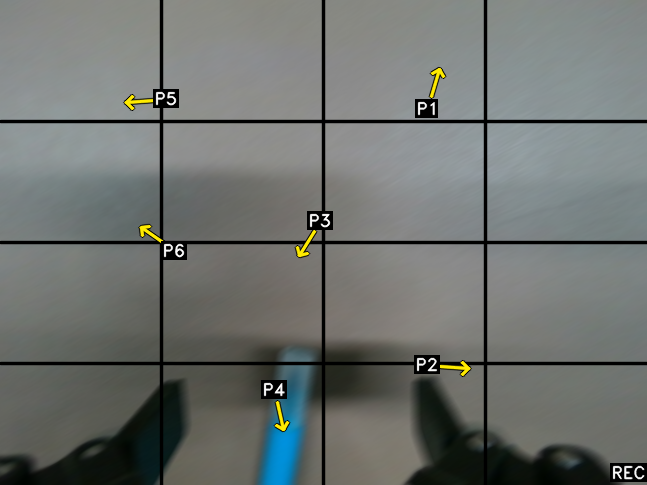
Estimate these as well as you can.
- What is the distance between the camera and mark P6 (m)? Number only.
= 0.175
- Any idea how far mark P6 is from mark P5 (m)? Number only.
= 0.054
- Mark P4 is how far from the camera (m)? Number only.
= 0.174
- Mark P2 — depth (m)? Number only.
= 0.184
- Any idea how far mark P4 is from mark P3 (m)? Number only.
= 0.078
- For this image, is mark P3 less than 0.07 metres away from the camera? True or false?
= false
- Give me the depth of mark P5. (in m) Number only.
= 0.166
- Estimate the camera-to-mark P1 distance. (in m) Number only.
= 0.163
